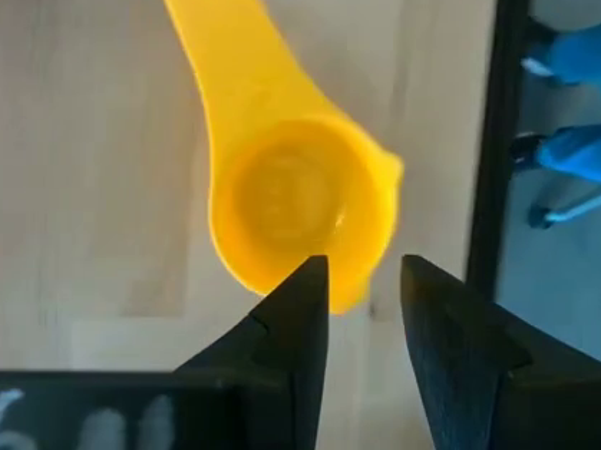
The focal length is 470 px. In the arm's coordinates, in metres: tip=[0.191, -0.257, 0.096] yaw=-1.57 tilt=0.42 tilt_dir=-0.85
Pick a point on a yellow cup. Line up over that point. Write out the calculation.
Yellow cup: at (303, 174)
Where the gripper would land: (290, 231)
Error right in the image ~ 0.006 m
Error up in the image ~ 0.022 m
Image right, in the arm's axes = (cos(yaw), sin(yaw)) = (cos(-1.57), sin(-1.57)) = (0.001, -1.000)
Image up, in the arm's axes = (-sin(yaw), cos(yaw)) = (1.000, 0.001)
Move = error right * image right + error up * image up = 0.006 * (0.001, -1.000) + 0.022 * (1.000, 0.001) = (0.022, -0.006) m
Target = tip + move = (0.191, -0.257) + (0.022, -0.006) = (0.213, -0.263) m
Distance to move = sqrt(0.022**2 + (-0.006)**2) = 0.023 m
Already lined up (within 0.02 m)? 0.023 >= 0.02, so no
